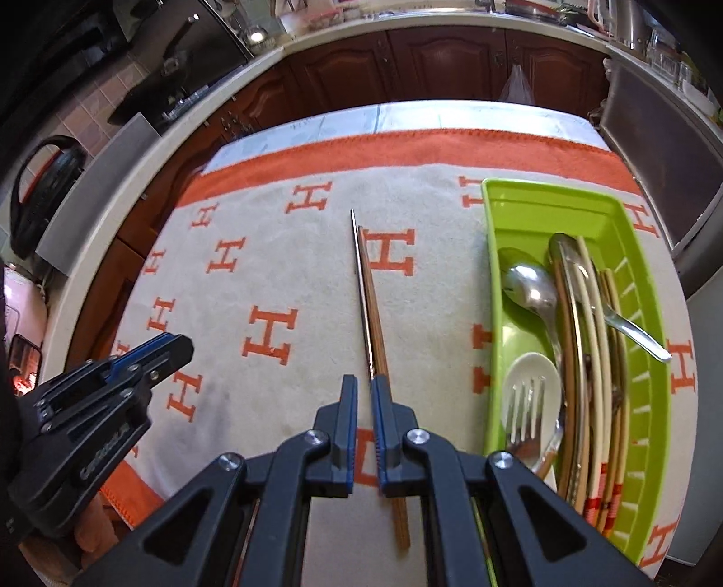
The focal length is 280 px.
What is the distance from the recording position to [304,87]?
0.737 m

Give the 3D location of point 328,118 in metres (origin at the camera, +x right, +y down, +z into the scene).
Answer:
(-0.054, -0.303, 0.355)

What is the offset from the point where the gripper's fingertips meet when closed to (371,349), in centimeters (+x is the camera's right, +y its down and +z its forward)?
(0.5, -1.2, 5.0)

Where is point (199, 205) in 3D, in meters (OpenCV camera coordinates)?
(-0.247, -0.160, 0.342)

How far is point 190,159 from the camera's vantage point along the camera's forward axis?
1.464ft

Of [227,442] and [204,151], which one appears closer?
[227,442]

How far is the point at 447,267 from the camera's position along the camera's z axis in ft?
0.632

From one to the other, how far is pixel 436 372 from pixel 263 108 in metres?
0.852

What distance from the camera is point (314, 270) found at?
0.733 feet

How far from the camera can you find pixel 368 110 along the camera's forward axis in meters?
0.336

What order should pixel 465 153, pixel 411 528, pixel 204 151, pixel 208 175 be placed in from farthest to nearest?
pixel 204 151 > pixel 208 175 > pixel 465 153 > pixel 411 528

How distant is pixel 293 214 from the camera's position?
262mm

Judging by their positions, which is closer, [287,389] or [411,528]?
[411,528]

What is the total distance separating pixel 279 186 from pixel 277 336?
0.626 ft

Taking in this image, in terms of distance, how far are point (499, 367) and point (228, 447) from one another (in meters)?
0.196

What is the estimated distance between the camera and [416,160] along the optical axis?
0.822ft

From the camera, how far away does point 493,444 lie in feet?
0.326

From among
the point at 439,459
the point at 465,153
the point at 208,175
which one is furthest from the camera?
the point at 208,175

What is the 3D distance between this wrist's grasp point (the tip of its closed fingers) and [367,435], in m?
0.051

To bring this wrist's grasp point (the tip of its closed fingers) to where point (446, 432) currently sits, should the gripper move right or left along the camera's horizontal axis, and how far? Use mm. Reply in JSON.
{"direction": "right", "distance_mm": 49}

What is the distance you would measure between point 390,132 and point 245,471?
0.351 metres

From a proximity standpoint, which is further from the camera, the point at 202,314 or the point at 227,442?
the point at 202,314

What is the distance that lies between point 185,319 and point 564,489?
0.348 meters

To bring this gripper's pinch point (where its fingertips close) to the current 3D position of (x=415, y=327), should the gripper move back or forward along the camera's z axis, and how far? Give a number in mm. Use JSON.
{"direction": "forward", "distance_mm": 52}

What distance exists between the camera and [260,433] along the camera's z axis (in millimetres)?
177

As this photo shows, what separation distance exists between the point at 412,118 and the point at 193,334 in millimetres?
368

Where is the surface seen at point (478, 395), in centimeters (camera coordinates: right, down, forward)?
(7.0, 5.1, 15.1)
